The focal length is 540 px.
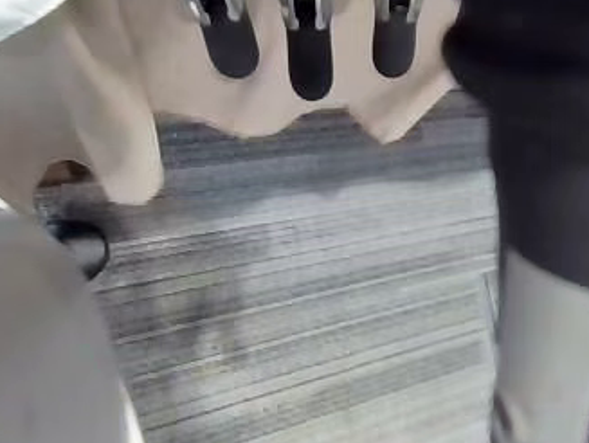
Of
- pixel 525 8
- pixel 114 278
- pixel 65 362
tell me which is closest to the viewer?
pixel 525 8

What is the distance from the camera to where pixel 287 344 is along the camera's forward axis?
0.617 metres

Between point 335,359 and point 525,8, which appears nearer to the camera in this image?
point 525,8

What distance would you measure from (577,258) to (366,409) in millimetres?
622

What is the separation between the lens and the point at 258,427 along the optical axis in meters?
0.605

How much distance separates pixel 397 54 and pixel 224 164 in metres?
0.457

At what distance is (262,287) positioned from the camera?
611 millimetres

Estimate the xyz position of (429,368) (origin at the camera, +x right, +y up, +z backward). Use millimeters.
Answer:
(165, -176, -666)

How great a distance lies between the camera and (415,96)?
0.341m

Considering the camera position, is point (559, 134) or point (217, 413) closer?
point (559, 134)

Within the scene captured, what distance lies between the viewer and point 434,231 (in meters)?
0.677

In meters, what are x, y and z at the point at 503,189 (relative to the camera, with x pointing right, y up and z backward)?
(0.024, 0.004, -0.061)

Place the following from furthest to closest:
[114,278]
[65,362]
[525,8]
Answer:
[114,278]
[65,362]
[525,8]

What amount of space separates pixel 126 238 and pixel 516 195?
54.9 cm

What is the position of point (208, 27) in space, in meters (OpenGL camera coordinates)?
(-0.024, 0.054, -0.151)

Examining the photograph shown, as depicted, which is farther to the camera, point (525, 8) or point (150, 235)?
point (150, 235)

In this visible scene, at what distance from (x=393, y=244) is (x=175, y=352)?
0.268 meters

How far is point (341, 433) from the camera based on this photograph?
24.84 inches

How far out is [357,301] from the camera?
64.3 cm

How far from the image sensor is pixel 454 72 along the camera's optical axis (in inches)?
2.34

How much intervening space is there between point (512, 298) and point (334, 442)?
1.993 ft

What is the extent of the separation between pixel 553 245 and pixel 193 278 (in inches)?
21.73

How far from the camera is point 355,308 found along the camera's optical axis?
0.642m
